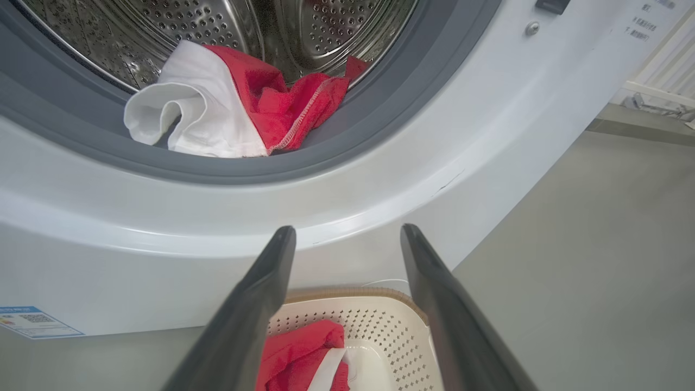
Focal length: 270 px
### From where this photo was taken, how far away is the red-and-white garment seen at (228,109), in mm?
around 218 mm

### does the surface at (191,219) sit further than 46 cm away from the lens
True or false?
false

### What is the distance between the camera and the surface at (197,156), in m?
around 0.211 m

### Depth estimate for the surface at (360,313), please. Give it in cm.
around 40.4 cm

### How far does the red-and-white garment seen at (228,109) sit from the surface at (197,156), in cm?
around 4.7 cm

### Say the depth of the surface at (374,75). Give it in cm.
around 19.0 cm

